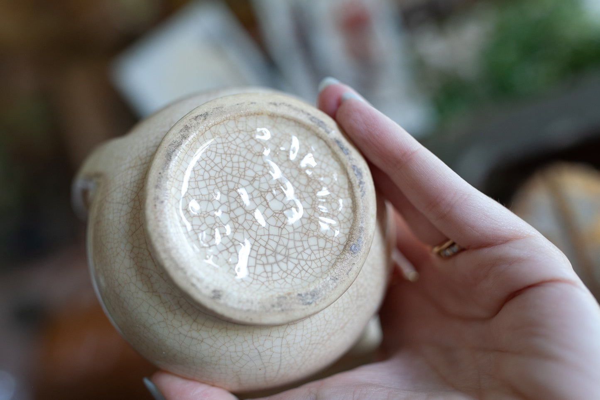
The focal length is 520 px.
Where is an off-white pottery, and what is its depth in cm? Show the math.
Position in the image: (234, 239)
Opposite edges: (99, 148), (363, 325)
Apparent size = √((363 - 99)² + (325 - 148)²) = 318 px
Actual size ≈ 9.6 cm
Distance = focal length × actual size / apparent size = 520 × 9.6 / 318 = 15.7 cm
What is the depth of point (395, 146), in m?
0.17
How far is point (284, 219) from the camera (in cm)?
15.6
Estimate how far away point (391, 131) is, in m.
0.17
